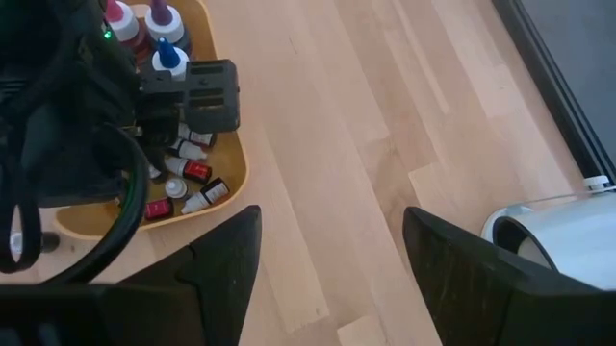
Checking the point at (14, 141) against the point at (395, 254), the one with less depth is the point at (14, 141).
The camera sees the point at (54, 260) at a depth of 282 mm.
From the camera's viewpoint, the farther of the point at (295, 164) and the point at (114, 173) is the point at (295, 164).
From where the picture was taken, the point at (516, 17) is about 438 mm away.
